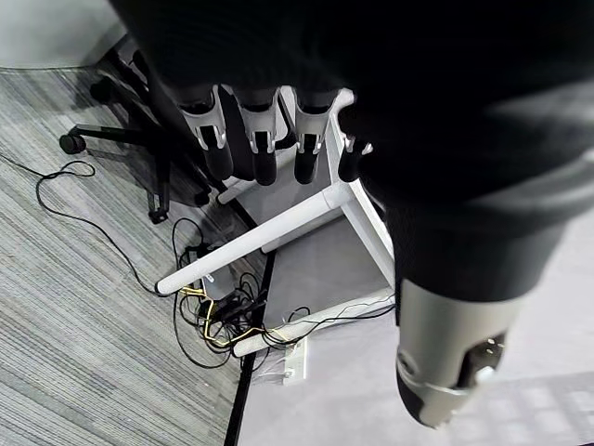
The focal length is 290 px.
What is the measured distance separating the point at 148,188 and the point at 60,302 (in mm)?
489

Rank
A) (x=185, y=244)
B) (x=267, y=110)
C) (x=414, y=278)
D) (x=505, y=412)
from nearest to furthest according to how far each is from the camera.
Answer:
(x=414, y=278)
(x=267, y=110)
(x=505, y=412)
(x=185, y=244)

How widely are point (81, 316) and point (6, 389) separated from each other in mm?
189

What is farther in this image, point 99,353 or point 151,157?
point 151,157

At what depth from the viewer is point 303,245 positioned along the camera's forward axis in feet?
4.849

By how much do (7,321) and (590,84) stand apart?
81.8 centimetres

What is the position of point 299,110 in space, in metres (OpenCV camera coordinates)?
(-0.001, -0.061, 0.132)

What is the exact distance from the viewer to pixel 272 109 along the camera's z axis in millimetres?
137

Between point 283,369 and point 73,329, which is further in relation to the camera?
point 283,369

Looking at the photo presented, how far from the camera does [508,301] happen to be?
0.061 meters

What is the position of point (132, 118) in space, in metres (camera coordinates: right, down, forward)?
(-0.635, -0.467, 1.075)

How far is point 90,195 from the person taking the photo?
2.682 ft

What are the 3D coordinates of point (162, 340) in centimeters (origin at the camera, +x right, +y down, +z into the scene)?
(-39.8, 28.0, 82.6)

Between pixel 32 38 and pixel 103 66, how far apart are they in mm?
353

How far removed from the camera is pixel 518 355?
615mm

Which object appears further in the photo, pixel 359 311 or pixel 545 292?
pixel 359 311

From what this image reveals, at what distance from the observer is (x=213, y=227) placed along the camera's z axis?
49.31 inches

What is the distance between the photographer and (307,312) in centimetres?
107.6

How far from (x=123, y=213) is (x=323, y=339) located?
0.747 m

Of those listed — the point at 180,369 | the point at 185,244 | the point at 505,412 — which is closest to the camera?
the point at 505,412

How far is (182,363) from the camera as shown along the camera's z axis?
33.42 inches

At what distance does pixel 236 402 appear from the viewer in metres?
0.942

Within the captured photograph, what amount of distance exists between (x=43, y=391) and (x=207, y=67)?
76.6 centimetres
